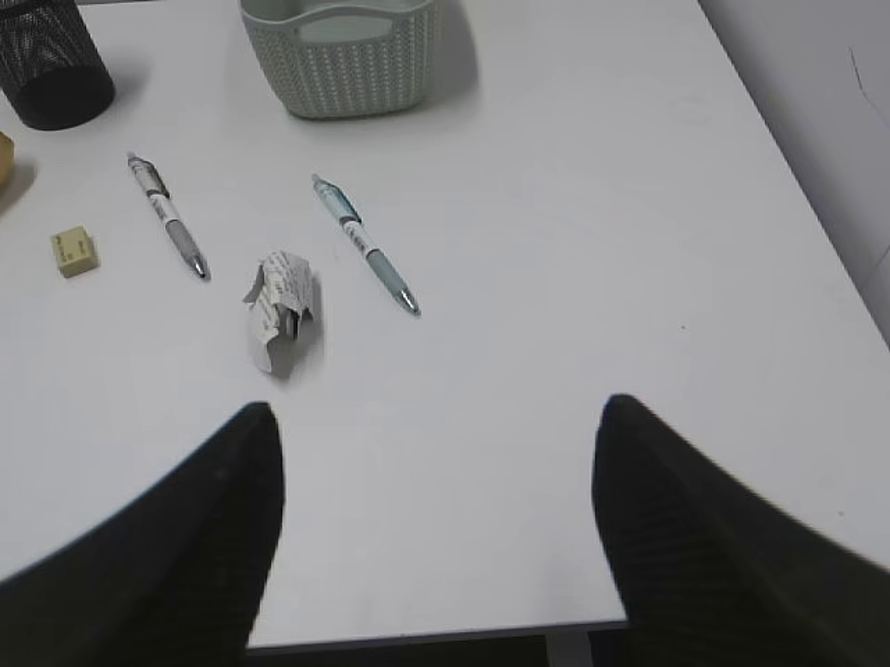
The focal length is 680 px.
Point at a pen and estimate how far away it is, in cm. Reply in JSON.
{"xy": [331, 195], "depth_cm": 48.0}
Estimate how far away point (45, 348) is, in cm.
41.2
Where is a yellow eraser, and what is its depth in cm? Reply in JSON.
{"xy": [73, 246], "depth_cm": 45.0}
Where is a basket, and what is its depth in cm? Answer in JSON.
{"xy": [335, 59], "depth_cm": 48.7}
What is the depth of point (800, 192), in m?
0.47
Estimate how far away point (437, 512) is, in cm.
34.4
